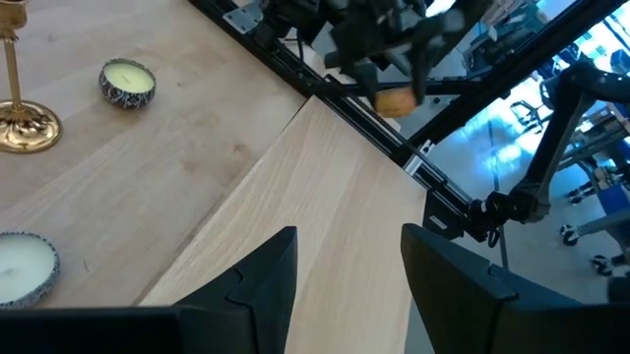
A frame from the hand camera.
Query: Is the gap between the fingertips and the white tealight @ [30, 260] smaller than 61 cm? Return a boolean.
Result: True
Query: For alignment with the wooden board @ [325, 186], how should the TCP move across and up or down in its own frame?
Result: 3 mm to the left / 61 mm down
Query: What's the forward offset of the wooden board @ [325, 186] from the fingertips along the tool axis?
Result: 206 mm
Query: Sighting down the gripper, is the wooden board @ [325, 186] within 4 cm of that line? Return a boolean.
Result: False
